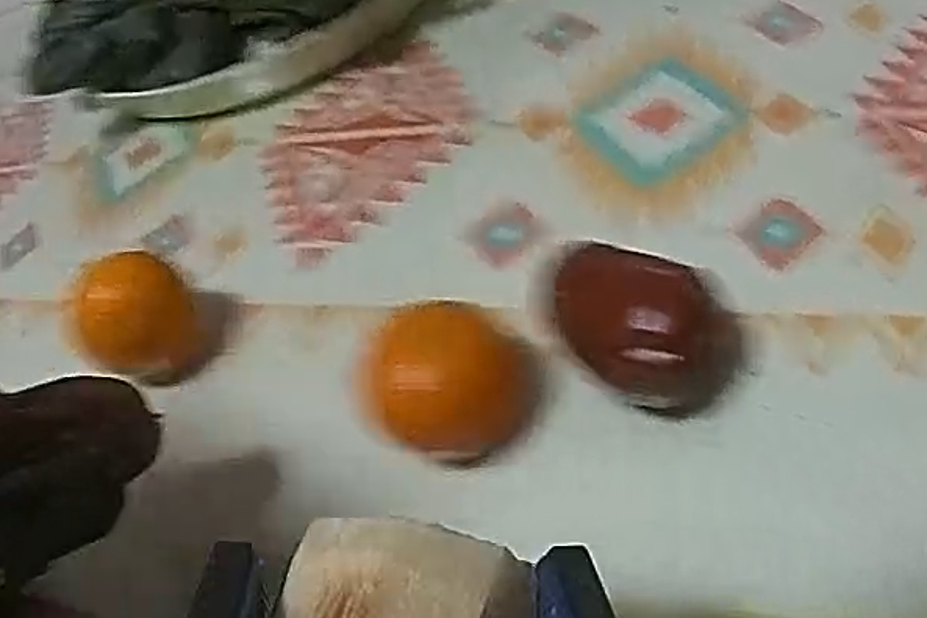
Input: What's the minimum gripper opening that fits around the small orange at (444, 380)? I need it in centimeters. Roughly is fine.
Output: 3
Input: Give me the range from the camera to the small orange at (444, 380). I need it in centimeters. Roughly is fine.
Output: 19
